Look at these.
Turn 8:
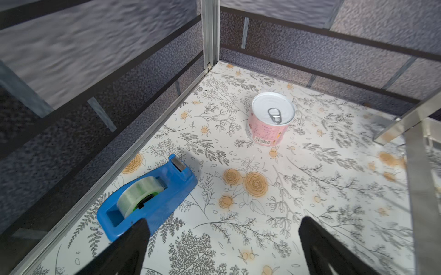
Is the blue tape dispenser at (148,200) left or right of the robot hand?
Left

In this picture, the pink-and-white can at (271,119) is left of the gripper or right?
Right

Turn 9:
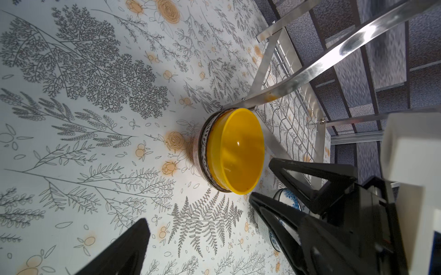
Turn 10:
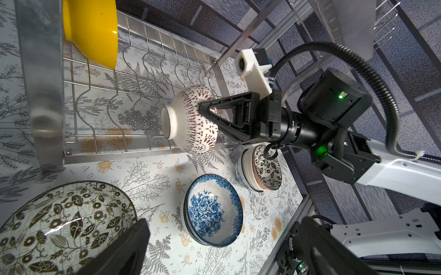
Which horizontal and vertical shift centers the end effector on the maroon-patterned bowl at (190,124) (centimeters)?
Left: 4.4 cm / up: 0.5 cm

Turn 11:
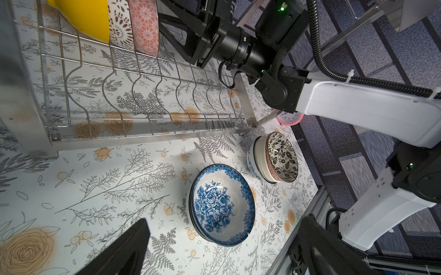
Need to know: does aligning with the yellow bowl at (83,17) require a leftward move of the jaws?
Yes

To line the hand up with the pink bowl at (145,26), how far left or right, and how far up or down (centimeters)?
Left: 11.4 cm / up: 12.2 cm

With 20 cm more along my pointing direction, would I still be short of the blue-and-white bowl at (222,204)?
No

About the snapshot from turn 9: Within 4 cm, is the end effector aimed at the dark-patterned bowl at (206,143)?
Yes

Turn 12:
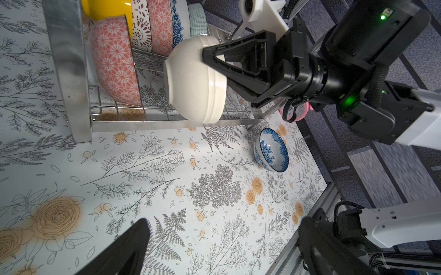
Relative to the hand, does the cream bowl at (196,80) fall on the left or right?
Left

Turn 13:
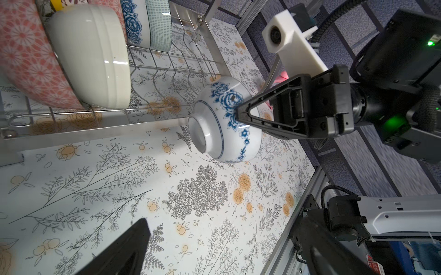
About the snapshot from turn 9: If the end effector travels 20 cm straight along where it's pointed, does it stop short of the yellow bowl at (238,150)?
No

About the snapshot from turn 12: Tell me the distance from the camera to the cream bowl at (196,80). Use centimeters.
17.6 cm

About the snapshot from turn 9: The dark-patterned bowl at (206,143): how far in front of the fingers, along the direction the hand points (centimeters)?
11.6 cm

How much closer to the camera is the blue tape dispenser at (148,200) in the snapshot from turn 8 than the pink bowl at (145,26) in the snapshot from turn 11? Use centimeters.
3.6 cm

